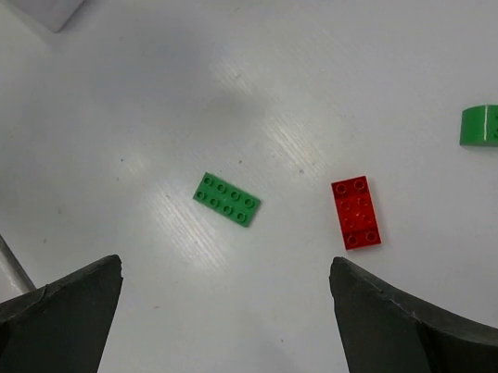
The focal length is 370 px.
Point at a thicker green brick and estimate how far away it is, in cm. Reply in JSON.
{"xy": [495, 124], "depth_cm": 30.7}
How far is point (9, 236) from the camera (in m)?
0.443
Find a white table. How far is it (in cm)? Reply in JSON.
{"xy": [165, 93], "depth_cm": 40.0}
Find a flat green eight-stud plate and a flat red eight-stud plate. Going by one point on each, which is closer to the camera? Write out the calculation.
Flat green eight-stud plate: pixel (226, 199), depth ≈ 37.0 cm
Flat red eight-stud plate: pixel (356, 212), depth ≈ 33.0 cm
Compare the depths: 33.0 < 37.0
Answer: flat red eight-stud plate
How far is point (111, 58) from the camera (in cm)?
41.8
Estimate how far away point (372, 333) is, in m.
0.102
